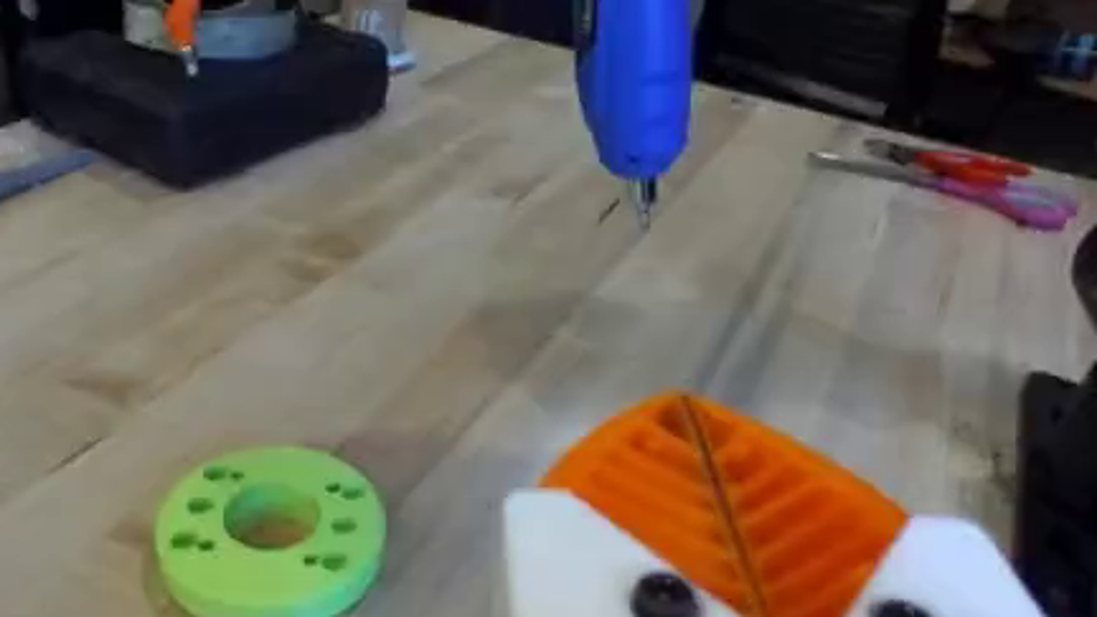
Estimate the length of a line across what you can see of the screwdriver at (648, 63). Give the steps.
True span ~ 4.2 cm
Endpoints: (577, 65), (688, 63)
Span in pixels = sqrt((688 - 577)**2 + (65 - 63)**2) = 111 px
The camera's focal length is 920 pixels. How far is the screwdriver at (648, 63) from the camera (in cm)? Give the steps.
Distance from the camera = focal length * true span / span in pixels = 920 * 4.2 / 111 = 34.8 cm
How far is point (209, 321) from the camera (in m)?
0.509
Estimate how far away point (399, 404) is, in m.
0.464
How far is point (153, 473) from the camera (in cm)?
40.9
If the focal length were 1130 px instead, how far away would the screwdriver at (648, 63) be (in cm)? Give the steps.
Distance from the camera = focal length * true span / span in pixels = 1130 * 4.2 / 111 = 42.8 cm
